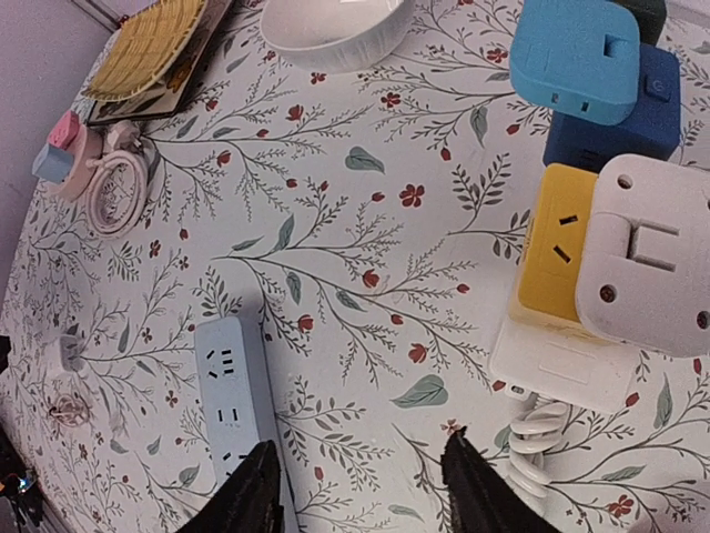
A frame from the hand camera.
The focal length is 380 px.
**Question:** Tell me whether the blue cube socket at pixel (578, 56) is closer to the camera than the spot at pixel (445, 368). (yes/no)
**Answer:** Yes.

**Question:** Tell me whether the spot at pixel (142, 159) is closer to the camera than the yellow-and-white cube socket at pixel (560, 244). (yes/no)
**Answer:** No.

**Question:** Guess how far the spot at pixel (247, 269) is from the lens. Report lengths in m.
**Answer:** Somewhere near 0.274 meters.

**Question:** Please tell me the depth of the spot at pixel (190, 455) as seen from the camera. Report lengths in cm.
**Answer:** 25.9 centimeters, roughly.

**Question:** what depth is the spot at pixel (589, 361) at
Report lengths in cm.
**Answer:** Around 16.1 centimeters.

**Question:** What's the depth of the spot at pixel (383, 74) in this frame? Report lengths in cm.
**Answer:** 27.2 centimeters from the camera.

